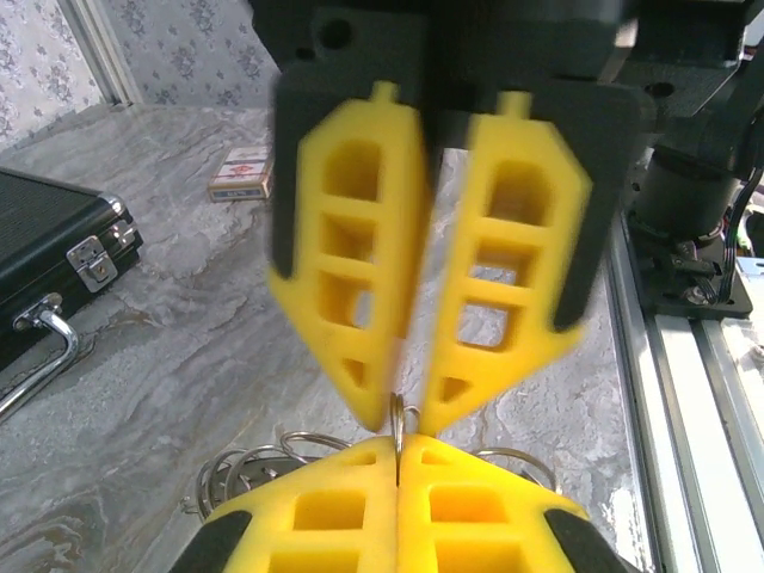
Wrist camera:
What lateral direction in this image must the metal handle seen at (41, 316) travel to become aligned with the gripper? right
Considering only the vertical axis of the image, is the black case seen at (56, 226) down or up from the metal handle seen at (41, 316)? up
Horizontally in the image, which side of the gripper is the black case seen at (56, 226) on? left
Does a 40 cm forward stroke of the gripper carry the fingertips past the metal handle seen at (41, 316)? yes
